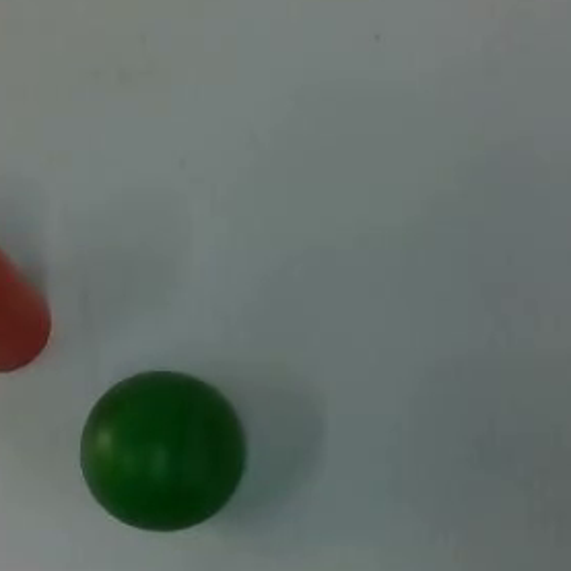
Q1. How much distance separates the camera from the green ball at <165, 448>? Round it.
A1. approx. 32 cm

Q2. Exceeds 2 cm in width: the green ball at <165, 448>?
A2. yes

